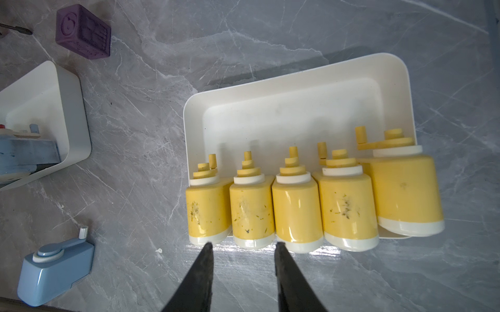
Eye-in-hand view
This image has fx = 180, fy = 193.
How far is it, along the gripper's heading, from the fingertips to the white plastic tray at column 302, row 108? I need it in inches. Number only.
7.3
State the up/down offset of the white plastic tray at column 302, row 108 from the gripper's pointing line in the tool frame. I need it in inches. Number only. Use signs: + is down.
-1.1
gap between jaw tips and the dark purple block at column 82, row 33? I need it in inches. Number only.
16.8
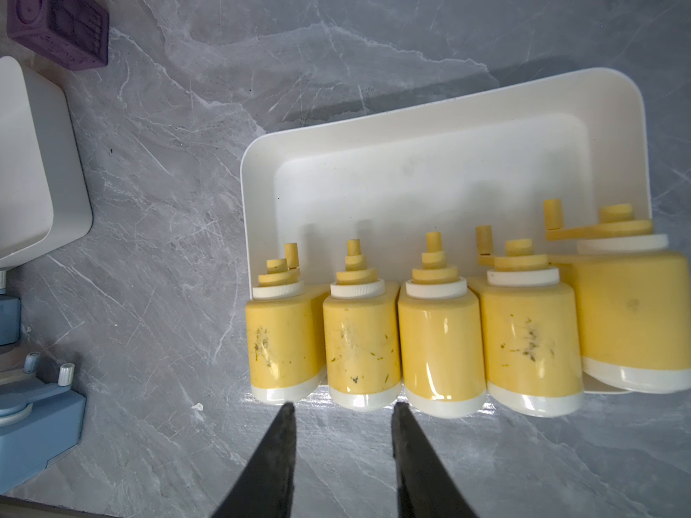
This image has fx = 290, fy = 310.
How far is it, along the gripper's heading, from the fingertips to the dark purple block at column 61, row 27? I need it in inches. Number only.
11.0
State the up/down offset of the dark purple block at column 61, row 27 from the gripper's pointing line in the tool frame. I need it in inches. Number only. Count down as positive.
-5.7
